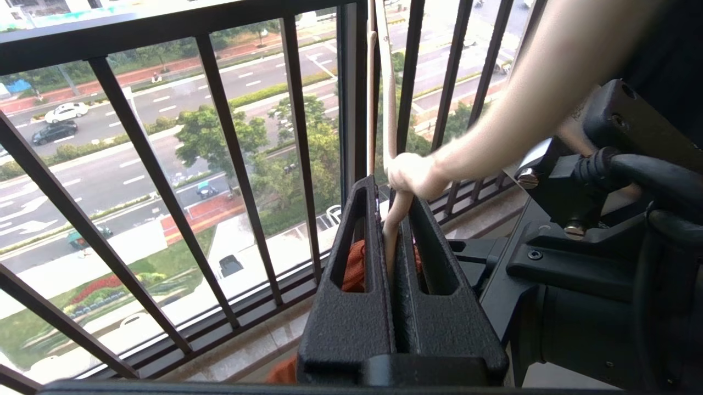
Of the surface at <158, 138> and the surface at <95, 320>, which lies nearer to the camera? -> I'd say the surface at <158, 138>.
i need the depth for the surface at <107, 247>
No need to be exact. -> I'd estimate 562 millimeters.
Estimate the camera's range to the surface at <40, 197>. No need to be exact. -> I'd estimate 481 millimeters.
